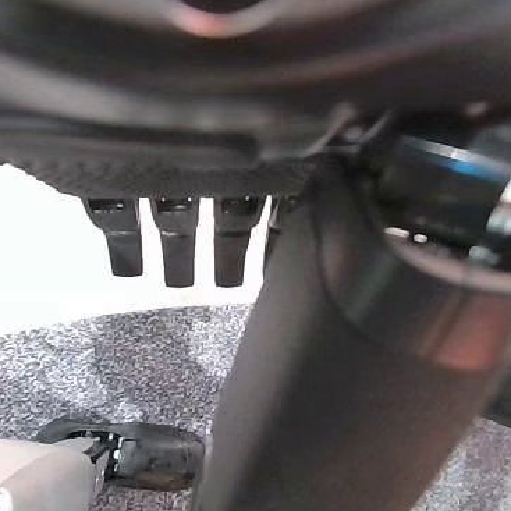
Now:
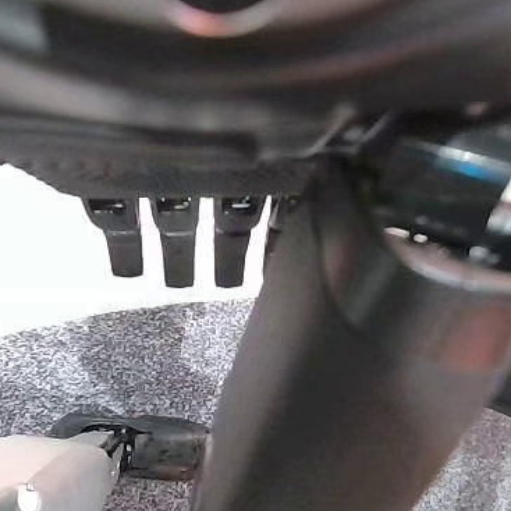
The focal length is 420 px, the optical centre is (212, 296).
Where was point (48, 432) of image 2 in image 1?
[33, 438]
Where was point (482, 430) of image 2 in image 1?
[484, 444]
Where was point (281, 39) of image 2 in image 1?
on the gripper
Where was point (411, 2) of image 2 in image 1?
on the gripper
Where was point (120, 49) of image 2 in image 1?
on the gripper
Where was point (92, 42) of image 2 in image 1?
on the gripper
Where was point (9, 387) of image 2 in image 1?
out of view
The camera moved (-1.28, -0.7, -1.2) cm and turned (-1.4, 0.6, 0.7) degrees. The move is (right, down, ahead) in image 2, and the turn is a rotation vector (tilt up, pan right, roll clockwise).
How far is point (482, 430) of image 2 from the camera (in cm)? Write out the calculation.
Same point in image 1: (484, 444)
Lens distortion: small
With the camera's turn undone = (484, 444) rotated by (1.4, -0.6, -0.7) degrees = (477, 428)
Disparity in x = 477 - 482 = -5 px, too small to triangulate
Depth by eye ≈ 55.9 cm
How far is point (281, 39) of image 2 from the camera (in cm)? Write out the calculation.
Same point in image 1: it moves with the camera, so can't triangulate
Depth by eye ≈ 4.7 cm
